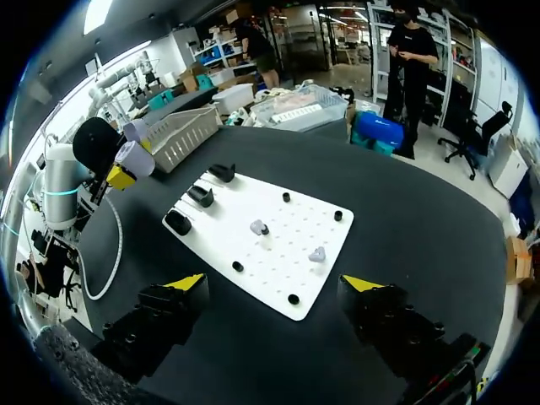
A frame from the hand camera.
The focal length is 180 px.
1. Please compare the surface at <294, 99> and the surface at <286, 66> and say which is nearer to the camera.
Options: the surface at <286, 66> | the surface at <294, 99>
the surface at <294, 99>
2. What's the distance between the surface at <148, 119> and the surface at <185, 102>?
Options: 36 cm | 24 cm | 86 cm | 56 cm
56 cm
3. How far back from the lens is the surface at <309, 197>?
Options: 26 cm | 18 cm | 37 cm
26 cm
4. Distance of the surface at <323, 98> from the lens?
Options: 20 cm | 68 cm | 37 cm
68 cm
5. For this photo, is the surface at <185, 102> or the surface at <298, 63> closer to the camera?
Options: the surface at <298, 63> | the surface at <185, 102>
the surface at <185, 102>
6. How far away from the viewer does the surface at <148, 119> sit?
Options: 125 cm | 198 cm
125 cm
